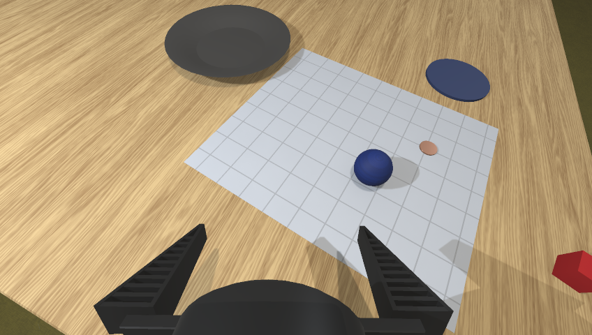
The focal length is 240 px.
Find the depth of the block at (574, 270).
I'd say 0.208m.
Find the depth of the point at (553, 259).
I'd say 0.233m.
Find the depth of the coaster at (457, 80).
I'd say 0.358m.
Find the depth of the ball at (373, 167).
I'd say 0.235m.
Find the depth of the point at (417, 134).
I'd say 0.306m.
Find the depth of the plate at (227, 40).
I'd say 0.383m.
